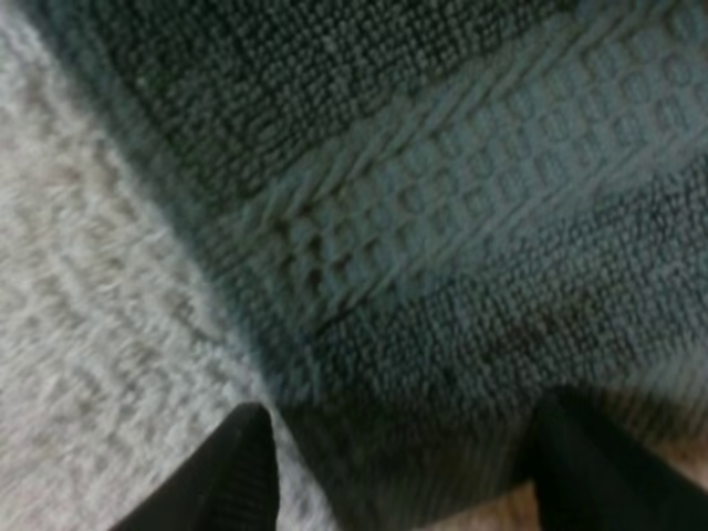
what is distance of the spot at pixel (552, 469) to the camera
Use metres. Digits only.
0.096
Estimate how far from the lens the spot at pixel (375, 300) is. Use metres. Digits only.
0.101
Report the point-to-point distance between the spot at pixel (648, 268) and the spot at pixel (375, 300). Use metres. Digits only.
0.040
